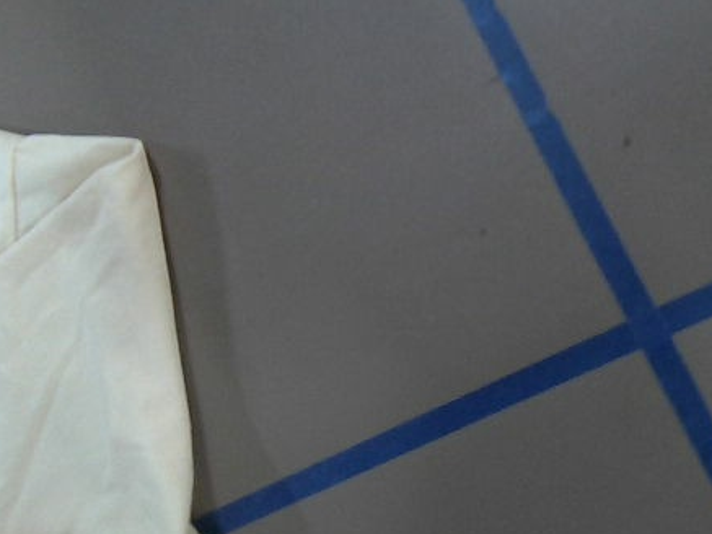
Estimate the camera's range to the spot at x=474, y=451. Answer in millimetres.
254 millimetres from the camera.

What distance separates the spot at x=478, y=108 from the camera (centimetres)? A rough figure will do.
Maybe 25 centimetres.

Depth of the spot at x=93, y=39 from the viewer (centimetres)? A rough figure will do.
29 centimetres, roughly.

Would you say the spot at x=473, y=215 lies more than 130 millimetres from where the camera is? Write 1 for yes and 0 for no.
1

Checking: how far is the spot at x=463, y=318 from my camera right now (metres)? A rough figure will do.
0.25 metres.

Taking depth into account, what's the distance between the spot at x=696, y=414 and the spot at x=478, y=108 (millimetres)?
Close to 122 millimetres.

